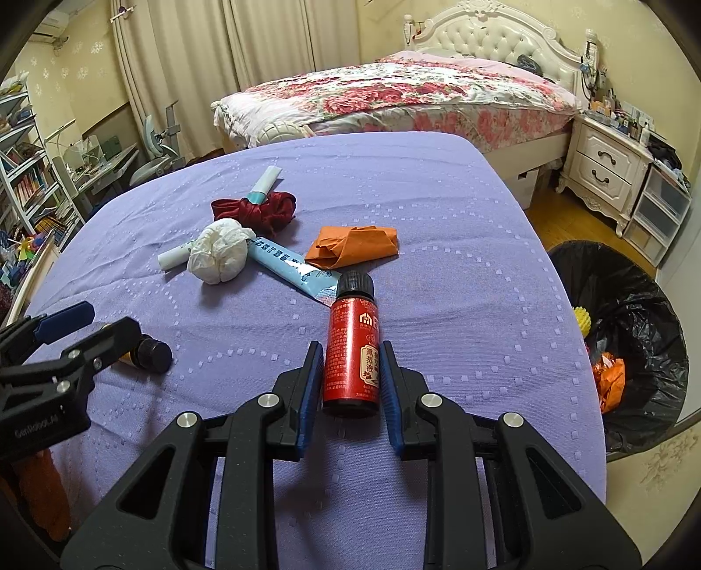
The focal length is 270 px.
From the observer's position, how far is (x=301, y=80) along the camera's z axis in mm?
1028

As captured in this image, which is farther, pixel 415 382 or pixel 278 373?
pixel 278 373

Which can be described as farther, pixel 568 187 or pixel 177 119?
pixel 177 119

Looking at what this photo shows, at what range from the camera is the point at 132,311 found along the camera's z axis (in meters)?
0.165

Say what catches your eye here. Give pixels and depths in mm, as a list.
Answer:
- red bottle (353, 351): 107 mm

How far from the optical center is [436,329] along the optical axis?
129 millimetres

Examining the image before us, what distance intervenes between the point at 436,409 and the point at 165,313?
183mm

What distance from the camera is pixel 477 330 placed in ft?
0.409

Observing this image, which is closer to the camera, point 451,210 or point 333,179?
point 451,210

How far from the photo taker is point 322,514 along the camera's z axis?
7.9cm

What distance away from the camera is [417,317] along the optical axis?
0.136m

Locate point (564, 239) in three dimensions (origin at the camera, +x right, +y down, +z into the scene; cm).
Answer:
(105.2, -21.6, 101.2)

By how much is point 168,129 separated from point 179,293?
2271mm

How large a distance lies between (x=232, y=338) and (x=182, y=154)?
2.846 m

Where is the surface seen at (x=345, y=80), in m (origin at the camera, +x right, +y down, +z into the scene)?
(-0.020, -0.739, 0.787)

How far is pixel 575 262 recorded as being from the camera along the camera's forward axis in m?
0.261

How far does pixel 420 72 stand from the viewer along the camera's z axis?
1057 mm

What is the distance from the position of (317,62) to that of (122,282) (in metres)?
3.024
